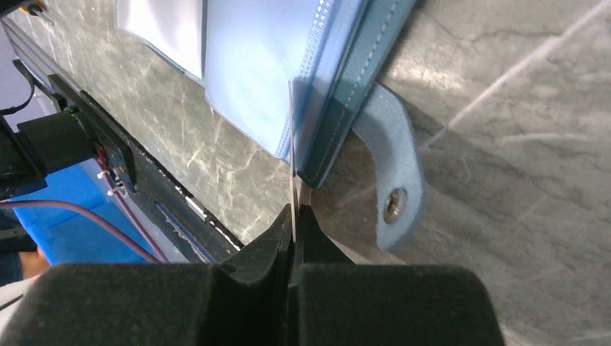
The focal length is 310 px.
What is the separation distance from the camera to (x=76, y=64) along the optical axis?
33.6cm

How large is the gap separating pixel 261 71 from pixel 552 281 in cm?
12.6

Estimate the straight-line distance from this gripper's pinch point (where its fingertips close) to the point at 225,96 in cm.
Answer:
6.7

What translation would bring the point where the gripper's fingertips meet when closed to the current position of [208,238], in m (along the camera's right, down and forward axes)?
(-0.090, 0.043, 0.141)

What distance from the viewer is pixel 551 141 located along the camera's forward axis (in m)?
0.080

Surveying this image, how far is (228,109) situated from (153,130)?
0.144m

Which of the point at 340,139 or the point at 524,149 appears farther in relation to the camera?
the point at 340,139

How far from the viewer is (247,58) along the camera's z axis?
0.132m

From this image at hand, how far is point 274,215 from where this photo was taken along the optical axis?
0.630 feet

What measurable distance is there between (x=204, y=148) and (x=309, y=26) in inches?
5.41

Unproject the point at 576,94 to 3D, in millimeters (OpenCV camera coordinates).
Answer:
(63, -18, 73)

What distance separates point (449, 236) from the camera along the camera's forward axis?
0.375 feet

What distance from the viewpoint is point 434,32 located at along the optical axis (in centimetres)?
8.7

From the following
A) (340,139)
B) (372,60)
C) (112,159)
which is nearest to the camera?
(372,60)

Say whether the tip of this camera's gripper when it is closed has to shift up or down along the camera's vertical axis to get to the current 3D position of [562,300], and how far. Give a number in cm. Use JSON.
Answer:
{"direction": "down", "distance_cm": 2.1}

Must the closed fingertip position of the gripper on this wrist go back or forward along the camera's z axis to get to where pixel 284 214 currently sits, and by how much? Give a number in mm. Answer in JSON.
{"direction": "back", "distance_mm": 24}

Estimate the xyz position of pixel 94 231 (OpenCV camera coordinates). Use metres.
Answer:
(-0.343, 0.095, 0.489)

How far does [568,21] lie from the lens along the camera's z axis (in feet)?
0.224

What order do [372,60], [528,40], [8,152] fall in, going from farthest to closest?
[8,152] → [372,60] → [528,40]

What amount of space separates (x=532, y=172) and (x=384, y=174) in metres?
0.043

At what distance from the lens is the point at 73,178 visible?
1.767 feet

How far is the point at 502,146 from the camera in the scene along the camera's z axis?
0.291 feet

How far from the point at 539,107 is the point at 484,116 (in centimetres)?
1.3

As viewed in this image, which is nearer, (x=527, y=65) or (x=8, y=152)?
(x=527, y=65)

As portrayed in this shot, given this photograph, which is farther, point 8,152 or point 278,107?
point 8,152

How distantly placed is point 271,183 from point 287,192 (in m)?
0.012

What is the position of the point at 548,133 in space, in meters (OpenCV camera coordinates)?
(0.061, -0.010, 0.080)
